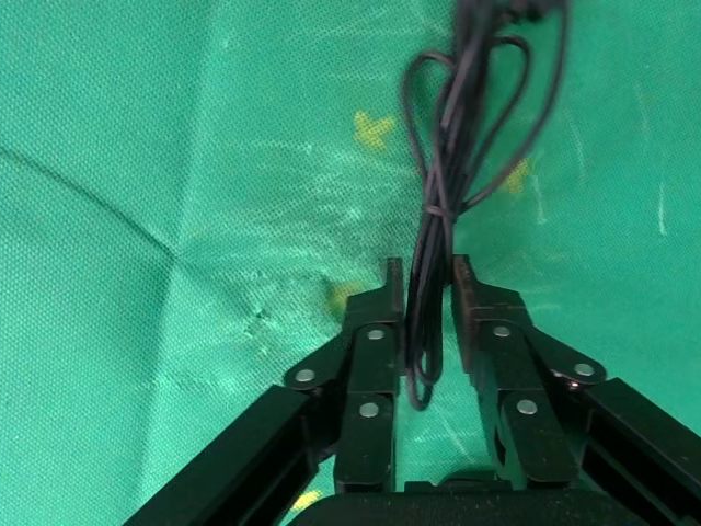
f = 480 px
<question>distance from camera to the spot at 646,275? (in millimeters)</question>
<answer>195</answer>
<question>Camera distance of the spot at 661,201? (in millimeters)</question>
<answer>189</answer>
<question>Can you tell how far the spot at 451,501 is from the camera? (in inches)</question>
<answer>2.5</answer>
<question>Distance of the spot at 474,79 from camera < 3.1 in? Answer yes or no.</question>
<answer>no</answer>
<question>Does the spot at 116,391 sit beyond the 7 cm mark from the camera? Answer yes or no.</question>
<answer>yes</answer>
